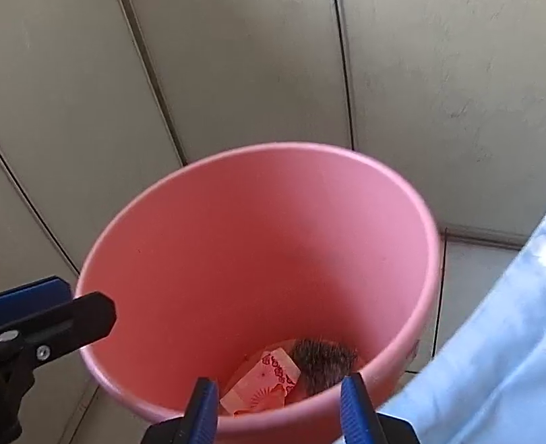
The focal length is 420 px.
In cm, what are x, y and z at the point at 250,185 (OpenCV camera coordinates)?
(-1.8, -2.9, 33.3)

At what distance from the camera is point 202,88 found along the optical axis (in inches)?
29.77

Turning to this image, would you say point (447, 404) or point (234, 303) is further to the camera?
point (234, 303)

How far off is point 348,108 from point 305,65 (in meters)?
0.104

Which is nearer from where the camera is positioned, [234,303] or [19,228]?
[234,303]

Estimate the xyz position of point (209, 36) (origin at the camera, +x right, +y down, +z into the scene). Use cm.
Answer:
(-10.9, -32.7, 67.4)

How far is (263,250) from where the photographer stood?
1.204 feet

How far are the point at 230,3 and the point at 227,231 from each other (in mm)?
461

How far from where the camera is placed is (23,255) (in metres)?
0.527

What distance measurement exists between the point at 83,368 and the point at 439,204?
2.407 ft

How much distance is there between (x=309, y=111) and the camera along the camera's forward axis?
2.369 ft

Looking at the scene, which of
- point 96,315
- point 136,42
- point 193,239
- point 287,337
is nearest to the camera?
point 96,315

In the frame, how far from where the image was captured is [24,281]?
1.735 ft

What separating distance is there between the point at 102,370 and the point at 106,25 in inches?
25.26

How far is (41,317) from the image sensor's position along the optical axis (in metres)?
0.128

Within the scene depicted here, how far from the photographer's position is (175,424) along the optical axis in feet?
0.294

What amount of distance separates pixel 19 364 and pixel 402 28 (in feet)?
2.066

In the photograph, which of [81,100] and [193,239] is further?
[81,100]

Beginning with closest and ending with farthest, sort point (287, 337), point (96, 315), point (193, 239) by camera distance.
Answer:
point (96, 315), point (193, 239), point (287, 337)

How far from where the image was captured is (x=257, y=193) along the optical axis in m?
0.337

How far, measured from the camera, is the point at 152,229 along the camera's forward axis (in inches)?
12.05

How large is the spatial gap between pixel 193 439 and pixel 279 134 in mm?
730

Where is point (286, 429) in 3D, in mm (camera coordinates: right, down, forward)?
(6, 88, 161)
